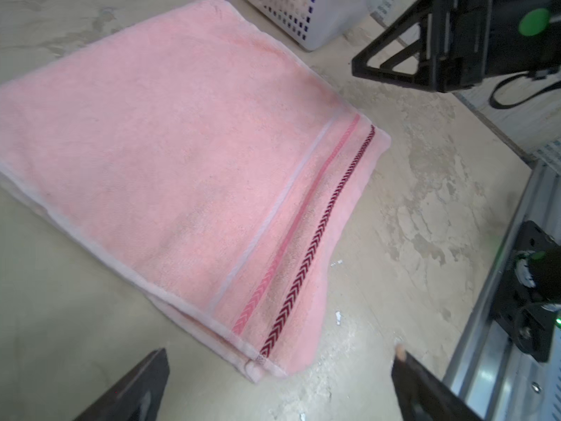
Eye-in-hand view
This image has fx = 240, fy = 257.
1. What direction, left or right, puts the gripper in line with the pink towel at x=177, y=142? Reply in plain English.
The pink towel? left.
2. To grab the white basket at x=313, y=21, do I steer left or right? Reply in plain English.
From what I can see, right.
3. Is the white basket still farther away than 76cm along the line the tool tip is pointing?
no
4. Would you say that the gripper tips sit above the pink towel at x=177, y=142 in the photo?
No.
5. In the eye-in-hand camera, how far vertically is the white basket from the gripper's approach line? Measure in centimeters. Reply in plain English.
Estimate: 16cm up.
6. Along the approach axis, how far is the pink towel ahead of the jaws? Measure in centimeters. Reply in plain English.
It's 20cm.
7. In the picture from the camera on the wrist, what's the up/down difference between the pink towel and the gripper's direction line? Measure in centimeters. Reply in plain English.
3cm up in the tool frame.
